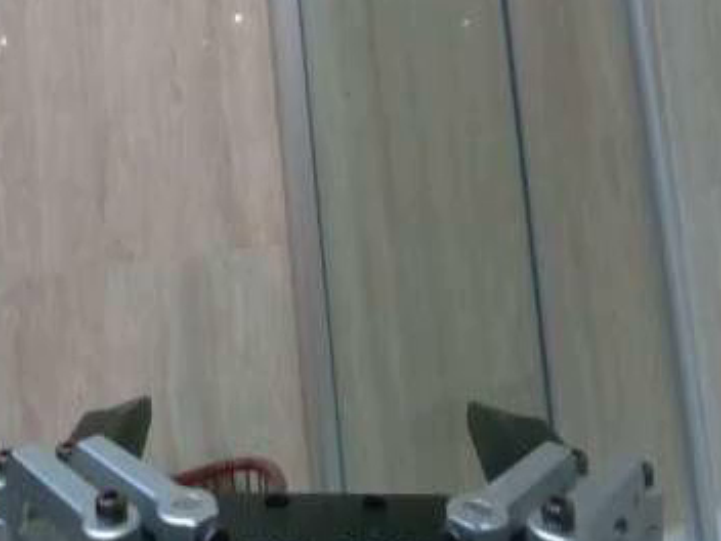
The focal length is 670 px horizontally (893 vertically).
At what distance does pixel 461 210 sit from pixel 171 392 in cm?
36.5

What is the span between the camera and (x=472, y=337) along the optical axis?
0.66m

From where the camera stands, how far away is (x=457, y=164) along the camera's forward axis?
66.1cm

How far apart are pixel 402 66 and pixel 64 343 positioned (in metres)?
0.43

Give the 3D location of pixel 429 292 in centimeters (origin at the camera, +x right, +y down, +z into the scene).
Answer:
(6.8, 1.5, 71.0)

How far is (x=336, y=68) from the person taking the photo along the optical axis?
0.82 metres

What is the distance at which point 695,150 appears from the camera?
4.190 feet

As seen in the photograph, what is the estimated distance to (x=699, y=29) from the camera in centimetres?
126.6

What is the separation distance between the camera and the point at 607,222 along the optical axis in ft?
1.82

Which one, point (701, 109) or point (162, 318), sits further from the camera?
point (701, 109)

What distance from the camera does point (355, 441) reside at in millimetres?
815

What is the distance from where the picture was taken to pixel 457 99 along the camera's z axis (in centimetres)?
65.4

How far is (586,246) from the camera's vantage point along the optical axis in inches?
22.29

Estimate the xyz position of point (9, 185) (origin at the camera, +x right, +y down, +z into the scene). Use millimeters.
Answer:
(-384, -69, 685)

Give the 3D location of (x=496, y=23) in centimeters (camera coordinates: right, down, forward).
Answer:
(12.0, -16.6, 60.5)

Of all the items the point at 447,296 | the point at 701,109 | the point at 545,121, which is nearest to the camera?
the point at 545,121

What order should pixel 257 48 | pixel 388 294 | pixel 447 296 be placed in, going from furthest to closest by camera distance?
pixel 257 48 → pixel 388 294 → pixel 447 296

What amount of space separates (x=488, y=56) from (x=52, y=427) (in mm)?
528

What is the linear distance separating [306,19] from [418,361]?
1.193 ft

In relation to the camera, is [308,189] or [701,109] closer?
[308,189]

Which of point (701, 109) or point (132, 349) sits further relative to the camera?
point (701, 109)

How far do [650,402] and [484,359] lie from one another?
150mm

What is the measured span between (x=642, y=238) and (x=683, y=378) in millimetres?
81
